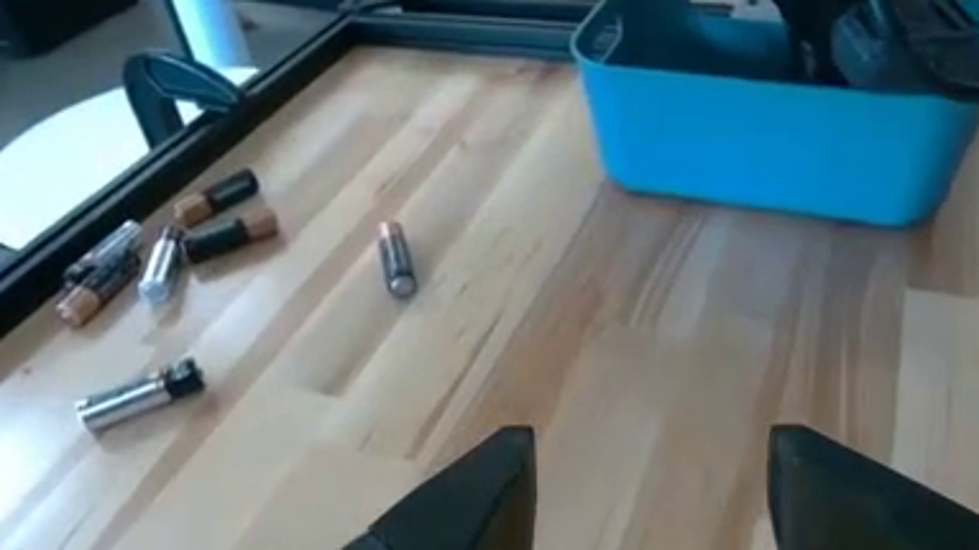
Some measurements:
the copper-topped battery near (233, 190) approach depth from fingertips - 0.369 metres
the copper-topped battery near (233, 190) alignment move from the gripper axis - left 0.213 metres, down 0.034 metres
